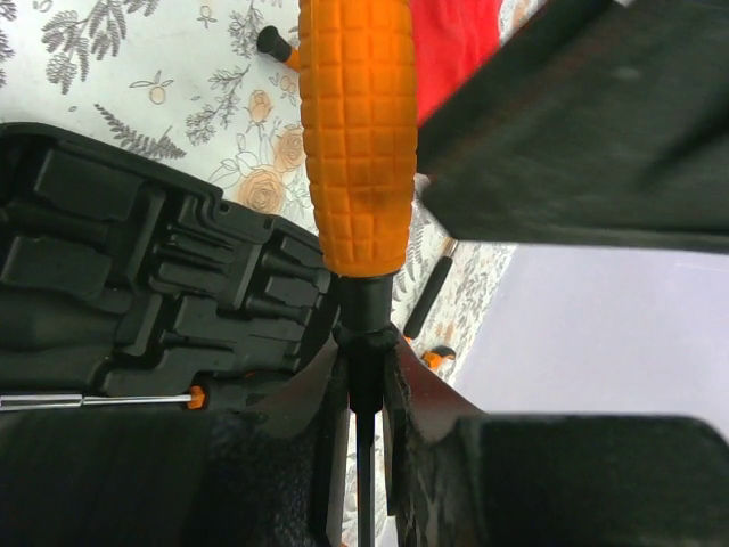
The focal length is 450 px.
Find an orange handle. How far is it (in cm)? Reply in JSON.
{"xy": [355, 50], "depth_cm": 8.6}
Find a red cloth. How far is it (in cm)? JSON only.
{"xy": [453, 31], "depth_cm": 35.9}
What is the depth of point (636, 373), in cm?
63.4
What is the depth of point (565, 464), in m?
0.031
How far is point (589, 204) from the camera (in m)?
0.079
